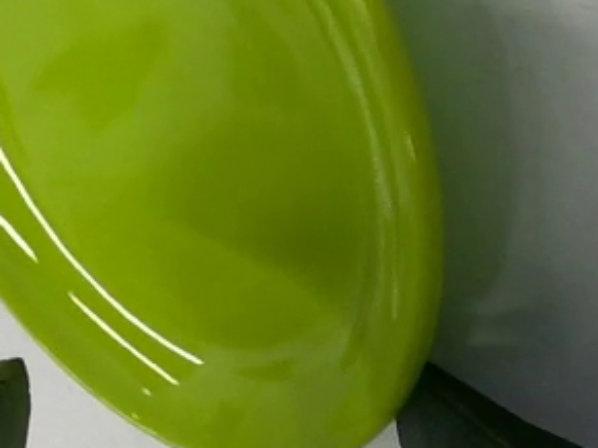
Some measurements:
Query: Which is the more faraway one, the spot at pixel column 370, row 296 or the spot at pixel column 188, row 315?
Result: spot at pixel column 188, row 315
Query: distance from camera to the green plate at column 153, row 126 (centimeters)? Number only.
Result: 15.7
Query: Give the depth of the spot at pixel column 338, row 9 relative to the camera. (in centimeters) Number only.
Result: 10.5
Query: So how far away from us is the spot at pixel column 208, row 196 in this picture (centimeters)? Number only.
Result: 15.6
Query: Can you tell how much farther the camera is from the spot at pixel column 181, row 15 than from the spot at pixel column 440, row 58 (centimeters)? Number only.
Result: 2.2
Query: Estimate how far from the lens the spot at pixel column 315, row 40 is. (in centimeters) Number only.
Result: 12.2
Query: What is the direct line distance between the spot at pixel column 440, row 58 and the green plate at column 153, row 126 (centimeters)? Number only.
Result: 6.3
